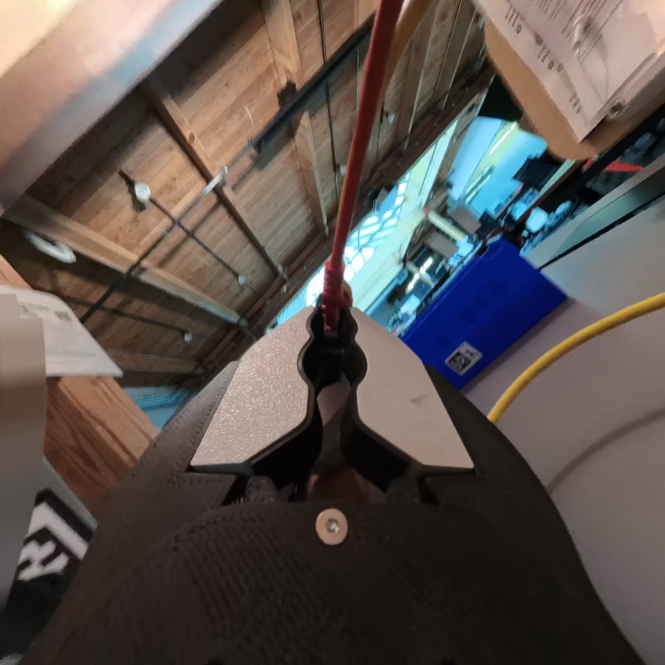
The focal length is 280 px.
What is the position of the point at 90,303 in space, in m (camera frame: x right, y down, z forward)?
(-2.589, -0.306, 2.986)

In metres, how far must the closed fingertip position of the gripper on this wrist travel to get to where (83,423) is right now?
0.940

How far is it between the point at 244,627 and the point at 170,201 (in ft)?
11.880

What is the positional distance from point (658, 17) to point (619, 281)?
191 mm

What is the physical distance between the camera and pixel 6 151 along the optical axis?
3.875 ft

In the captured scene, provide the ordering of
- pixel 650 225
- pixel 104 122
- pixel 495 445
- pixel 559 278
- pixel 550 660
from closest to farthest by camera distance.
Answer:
pixel 550 660, pixel 495 445, pixel 650 225, pixel 559 278, pixel 104 122

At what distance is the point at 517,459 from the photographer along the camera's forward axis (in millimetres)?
66

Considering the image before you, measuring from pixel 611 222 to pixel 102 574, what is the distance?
562 mm

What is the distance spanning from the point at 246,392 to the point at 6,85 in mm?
2120

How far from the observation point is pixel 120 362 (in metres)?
3.655

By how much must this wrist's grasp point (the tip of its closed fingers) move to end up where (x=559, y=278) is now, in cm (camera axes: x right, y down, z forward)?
(31.5, -6.7, 24.2)

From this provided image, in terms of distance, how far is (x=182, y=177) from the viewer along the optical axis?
111.82 inches

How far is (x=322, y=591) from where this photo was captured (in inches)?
1.68

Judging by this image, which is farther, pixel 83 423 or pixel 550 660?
pixel 83 423

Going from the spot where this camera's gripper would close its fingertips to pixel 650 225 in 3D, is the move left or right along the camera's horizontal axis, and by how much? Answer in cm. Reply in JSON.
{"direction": "right", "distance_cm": 32.0}

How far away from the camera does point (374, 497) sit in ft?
0.626

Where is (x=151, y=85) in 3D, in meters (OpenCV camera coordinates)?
(-1.244, -1.705, 1.922)

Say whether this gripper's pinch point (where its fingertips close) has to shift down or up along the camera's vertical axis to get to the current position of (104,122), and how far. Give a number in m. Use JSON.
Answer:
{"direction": "up", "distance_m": 1.564}

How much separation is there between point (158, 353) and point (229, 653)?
524.6 cm

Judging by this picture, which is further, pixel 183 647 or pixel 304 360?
pixel 304 360

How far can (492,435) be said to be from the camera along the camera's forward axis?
2.78 inches

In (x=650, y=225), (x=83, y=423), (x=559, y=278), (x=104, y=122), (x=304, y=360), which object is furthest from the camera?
(x=104, y=122)

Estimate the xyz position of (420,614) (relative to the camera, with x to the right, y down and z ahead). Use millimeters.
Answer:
(13, 41, 41)

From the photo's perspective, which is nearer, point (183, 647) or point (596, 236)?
point (183, 647)

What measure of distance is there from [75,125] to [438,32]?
5.659 meters

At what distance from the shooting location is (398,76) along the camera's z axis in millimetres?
4469

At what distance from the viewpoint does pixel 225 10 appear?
7.145 ft
